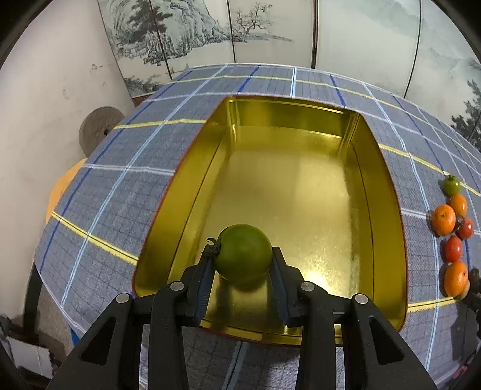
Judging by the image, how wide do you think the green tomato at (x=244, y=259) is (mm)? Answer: I'd say 30 mm.
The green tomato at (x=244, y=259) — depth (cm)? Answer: I'd say 9.9 cm.
